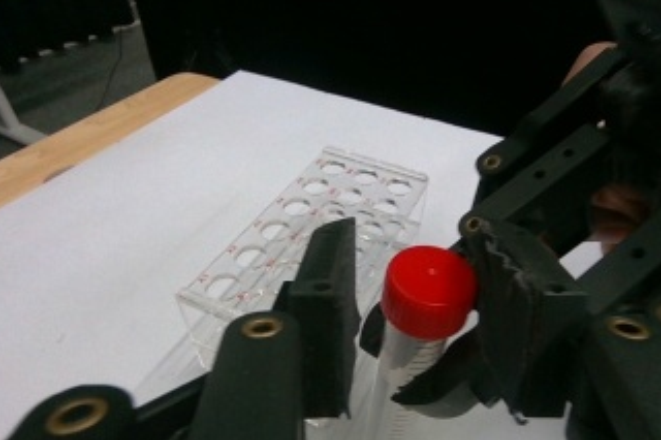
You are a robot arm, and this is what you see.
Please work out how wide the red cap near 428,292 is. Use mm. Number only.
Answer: 21
